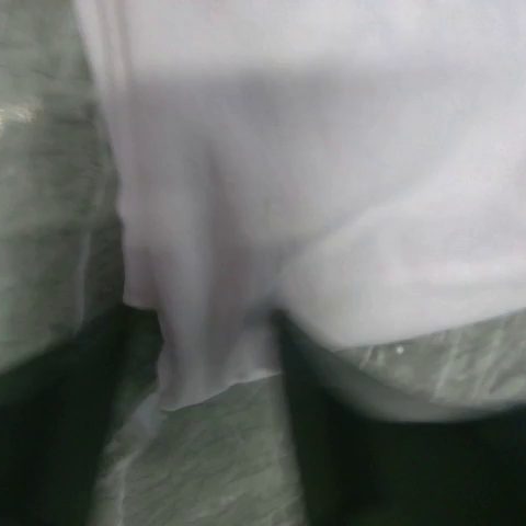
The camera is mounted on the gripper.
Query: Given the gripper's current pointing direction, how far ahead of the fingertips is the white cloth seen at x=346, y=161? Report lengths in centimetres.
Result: The white cloth seen at x=346, y=161: 4.9cm.
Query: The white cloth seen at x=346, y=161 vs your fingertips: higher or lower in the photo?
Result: In the photo, the white cloth seen at x=346, y=161 appears higher than the fingertips.
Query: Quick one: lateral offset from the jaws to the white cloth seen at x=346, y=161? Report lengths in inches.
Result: Estimate: 2.1in right.
